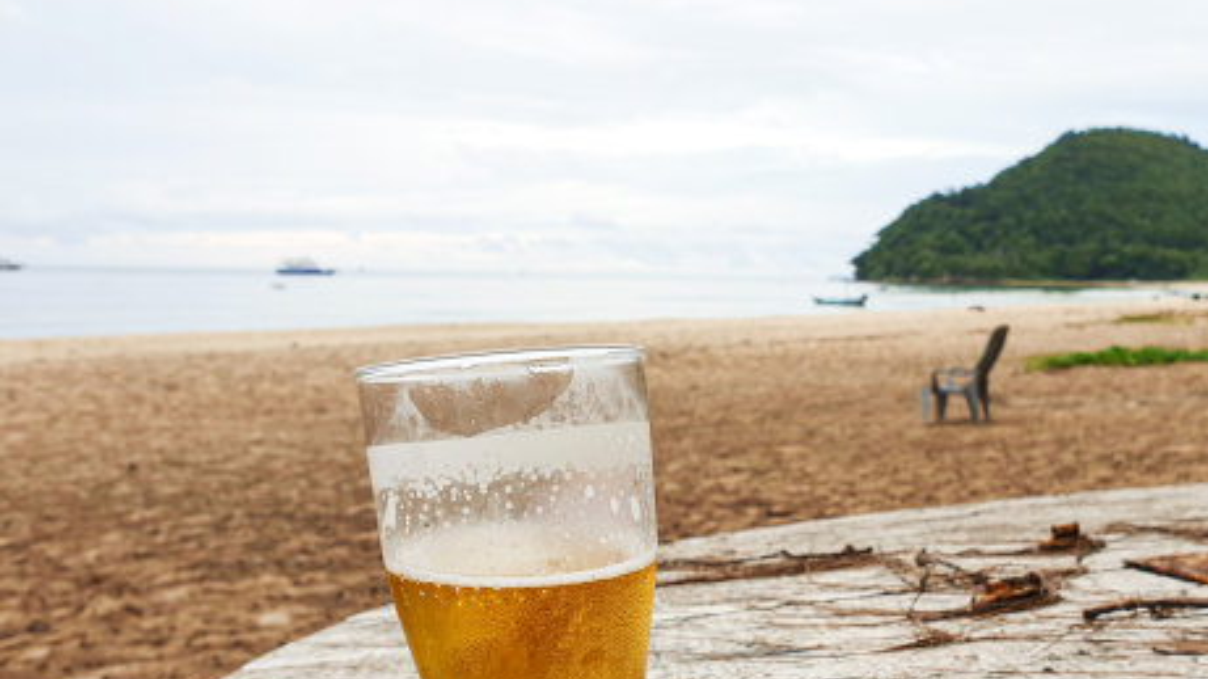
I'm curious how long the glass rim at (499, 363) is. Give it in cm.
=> about 7cm
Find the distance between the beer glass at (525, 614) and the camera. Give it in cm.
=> about 39cm
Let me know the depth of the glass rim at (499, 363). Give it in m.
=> about 0.39m
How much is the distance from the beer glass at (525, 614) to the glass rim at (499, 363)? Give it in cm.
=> about 6cm
